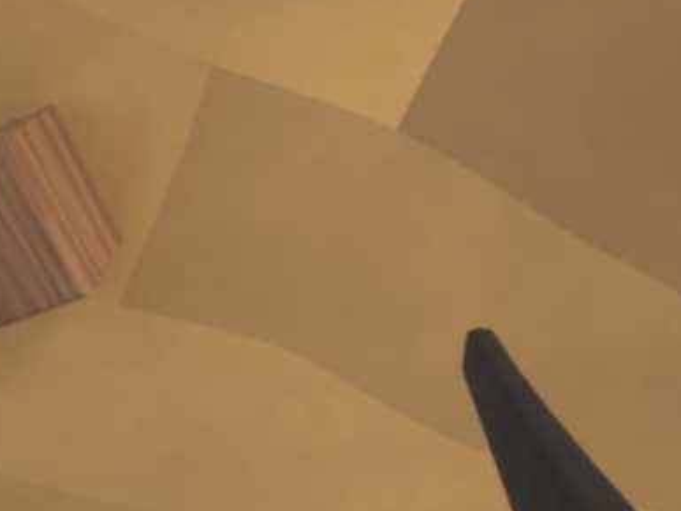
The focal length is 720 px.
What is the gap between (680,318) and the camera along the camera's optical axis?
161 mm

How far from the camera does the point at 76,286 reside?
0.384ft

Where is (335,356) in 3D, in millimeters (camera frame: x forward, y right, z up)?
(159, -1, -22)

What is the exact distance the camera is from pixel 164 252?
147mm

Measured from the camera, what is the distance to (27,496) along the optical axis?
16.8 cm

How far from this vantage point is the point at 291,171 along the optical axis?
0.142m

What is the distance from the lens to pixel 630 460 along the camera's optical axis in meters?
0.176

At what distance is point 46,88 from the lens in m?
0.132

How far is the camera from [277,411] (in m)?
0.163

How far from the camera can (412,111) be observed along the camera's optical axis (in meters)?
0.139

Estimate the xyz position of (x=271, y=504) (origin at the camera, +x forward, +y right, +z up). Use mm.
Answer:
(174, -17, -60)
